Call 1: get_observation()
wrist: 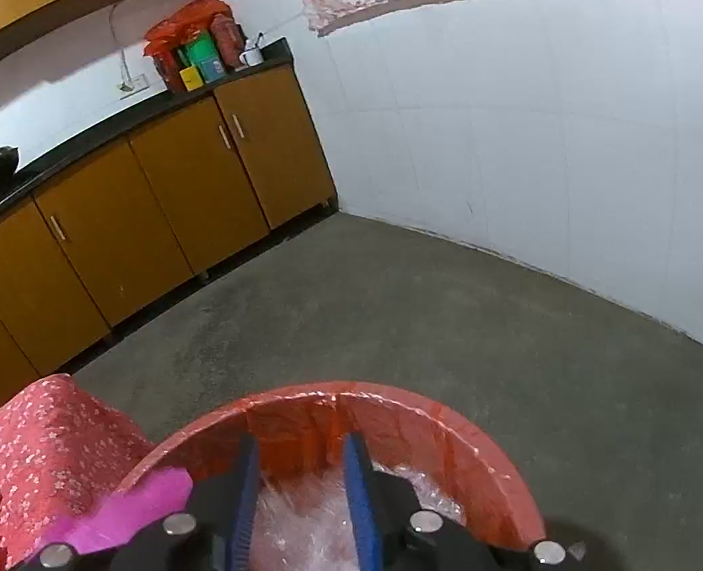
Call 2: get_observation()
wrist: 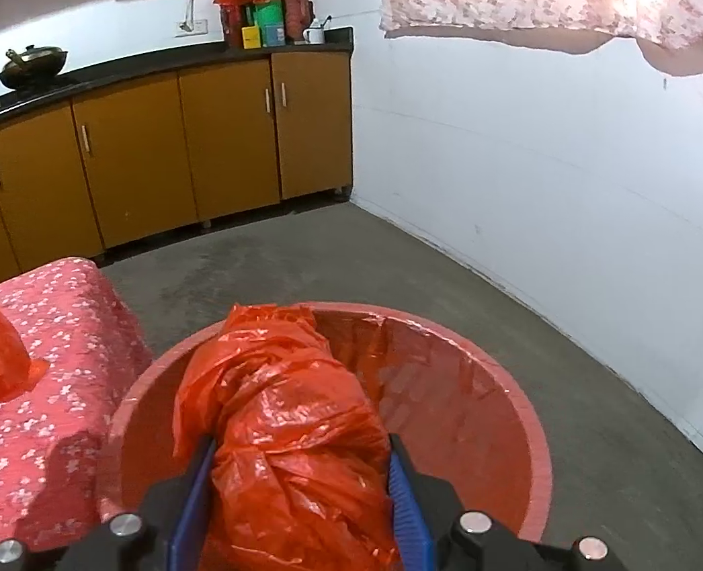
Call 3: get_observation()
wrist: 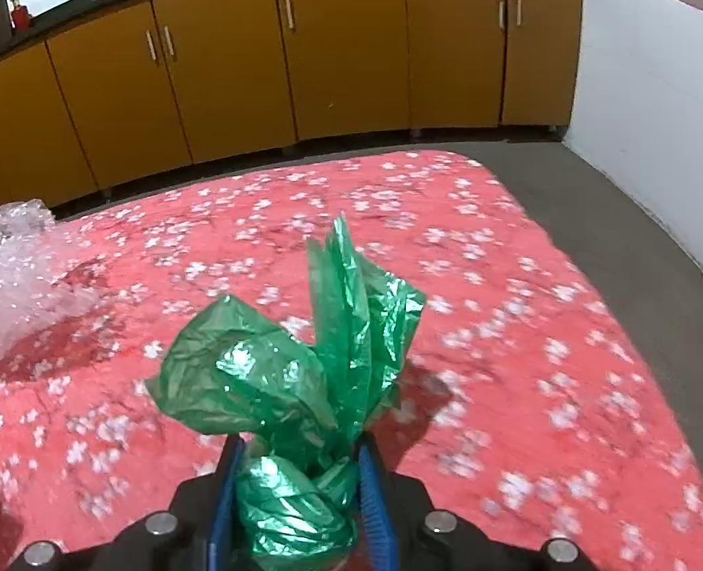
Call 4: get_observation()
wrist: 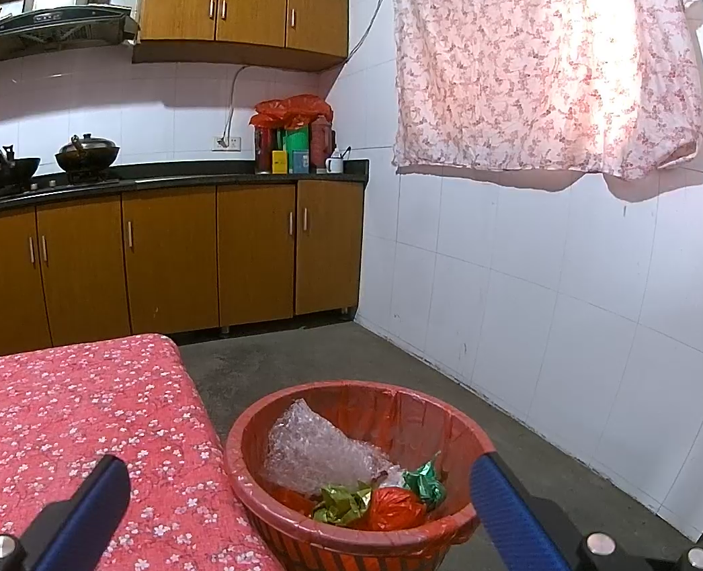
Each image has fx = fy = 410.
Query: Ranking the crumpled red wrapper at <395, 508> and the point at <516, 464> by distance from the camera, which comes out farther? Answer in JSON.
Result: {"estimate": "point at <516, 464>"}
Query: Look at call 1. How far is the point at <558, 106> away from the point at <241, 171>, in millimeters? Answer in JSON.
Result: {"estimate_mm": 1217}
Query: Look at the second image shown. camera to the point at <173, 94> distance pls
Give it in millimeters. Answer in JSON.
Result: {"estimate_mm": 1348}
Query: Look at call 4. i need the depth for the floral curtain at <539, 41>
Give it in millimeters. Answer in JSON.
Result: {"estimate_mm": 1066}
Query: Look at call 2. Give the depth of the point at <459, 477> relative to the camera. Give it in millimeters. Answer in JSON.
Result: {"estimate_mm": 293}
